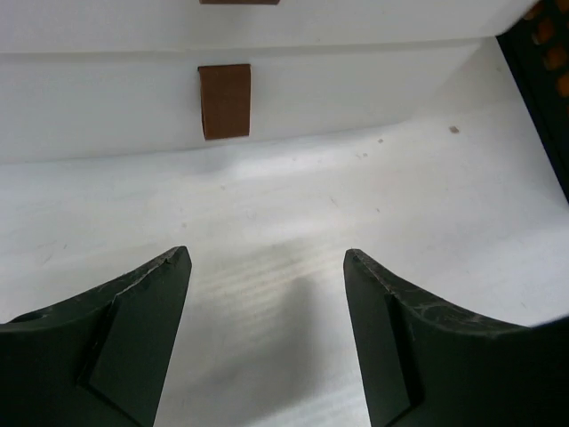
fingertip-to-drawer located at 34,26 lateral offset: Left by 6.6 centimeters.
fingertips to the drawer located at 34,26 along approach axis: 2.5 centimeters.
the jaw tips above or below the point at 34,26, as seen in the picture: Below.
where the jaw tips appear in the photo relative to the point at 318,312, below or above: Above.
